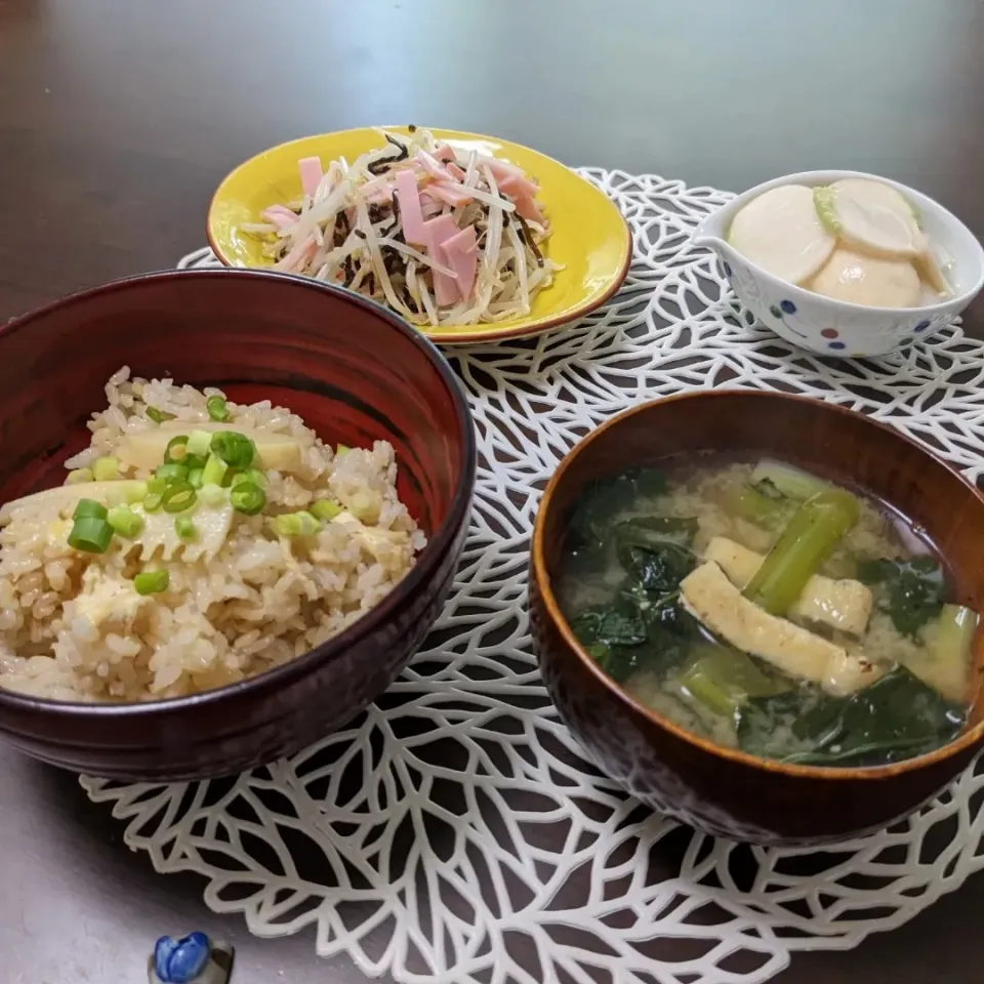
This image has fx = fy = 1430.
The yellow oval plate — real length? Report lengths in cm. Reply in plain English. Around 15.8 cm long.
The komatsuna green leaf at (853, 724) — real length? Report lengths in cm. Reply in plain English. Around 5.6 cm long.
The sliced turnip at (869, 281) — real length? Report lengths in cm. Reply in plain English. Around 3.5 cm long.
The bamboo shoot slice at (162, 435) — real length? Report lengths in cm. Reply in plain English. Around 4.9 cm long.
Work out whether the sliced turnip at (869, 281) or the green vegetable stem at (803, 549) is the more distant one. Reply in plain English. The farther one is the sliced turnip.
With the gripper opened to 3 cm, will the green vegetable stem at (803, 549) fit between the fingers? Yes
